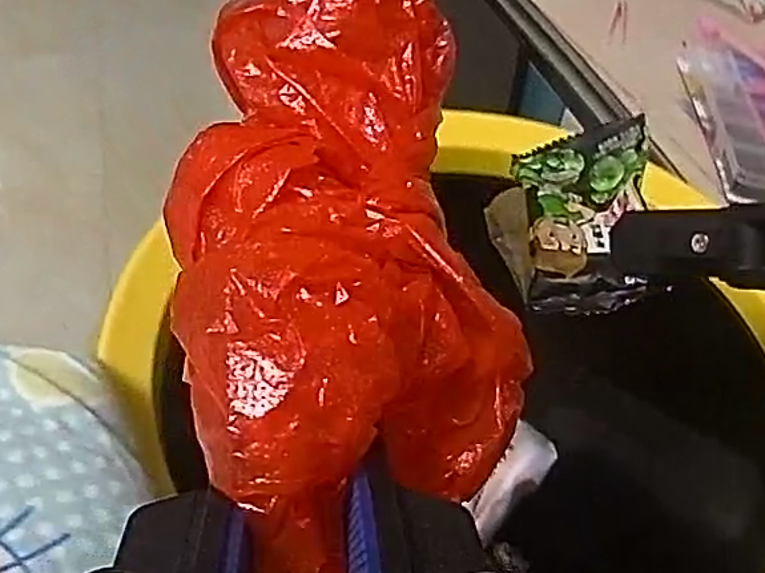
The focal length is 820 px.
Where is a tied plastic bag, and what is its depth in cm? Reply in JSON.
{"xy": [331, 319], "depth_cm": 10.1}
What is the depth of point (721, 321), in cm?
31.2
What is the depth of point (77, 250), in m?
1.029
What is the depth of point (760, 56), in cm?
53.3
